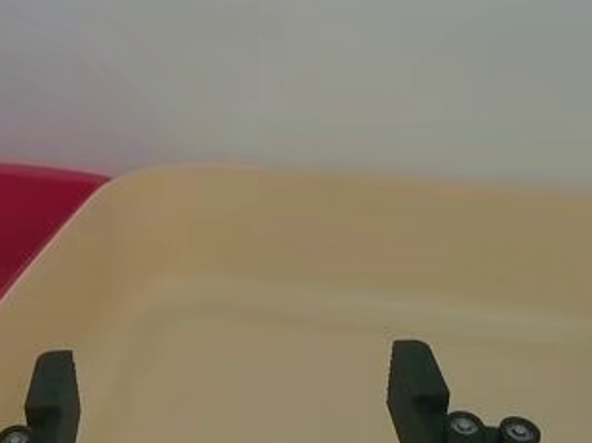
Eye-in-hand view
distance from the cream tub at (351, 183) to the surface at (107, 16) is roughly 0.166 metres
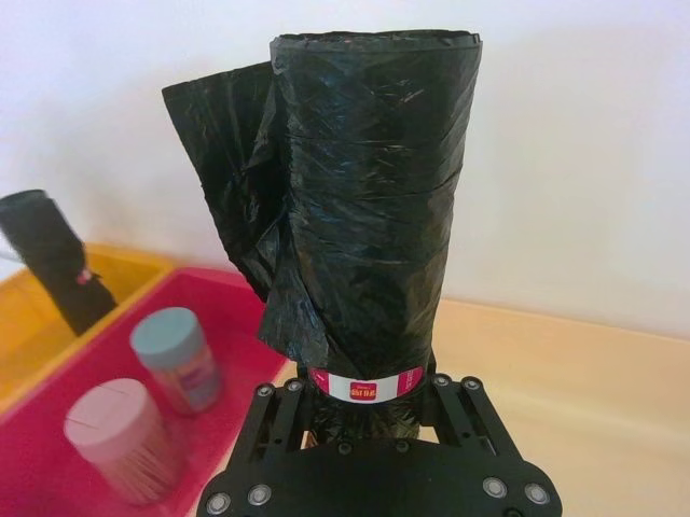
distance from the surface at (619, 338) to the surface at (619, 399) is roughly 0.055 metres
